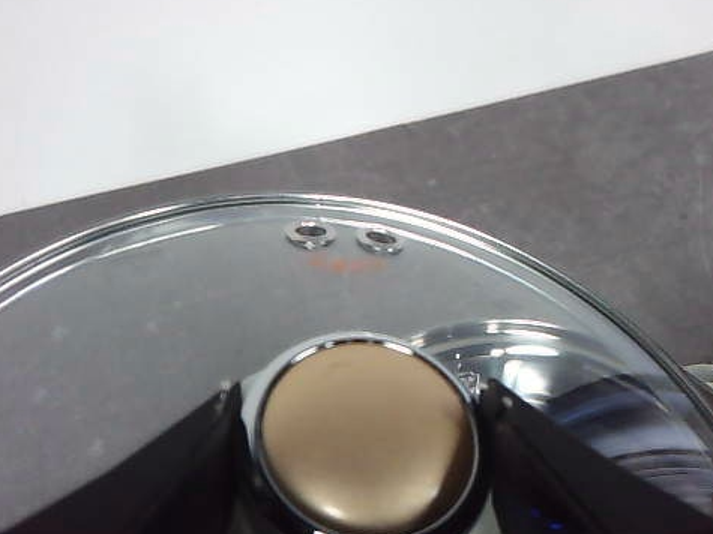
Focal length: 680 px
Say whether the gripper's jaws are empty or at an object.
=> At a round knob
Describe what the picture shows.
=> A close view of a clear glass lid with a metal rim and a tan-topped knob between dark gripper jaws, over a grey surface with a white area behind it and shiny metal visible through the glass.
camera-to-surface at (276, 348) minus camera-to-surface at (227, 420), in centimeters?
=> The surface at (276, 348) is farther from the camera than the surface at (227, 420) by 6.8 centimetres.
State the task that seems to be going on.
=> The gripper seems to be handling a lid by its knob.
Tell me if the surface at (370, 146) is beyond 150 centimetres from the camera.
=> Nope
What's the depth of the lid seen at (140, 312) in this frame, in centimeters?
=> The estimated depth of the lid seen at (140, 312) from the camera is 18.6 centimetres.
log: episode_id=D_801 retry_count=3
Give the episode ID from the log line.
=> D_801
